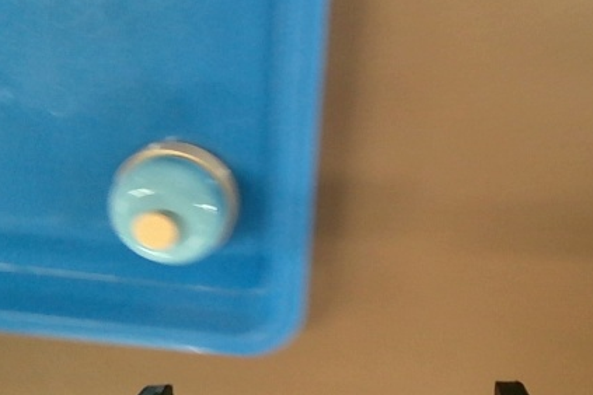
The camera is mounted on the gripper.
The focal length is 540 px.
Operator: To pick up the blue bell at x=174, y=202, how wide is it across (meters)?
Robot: 0.064m
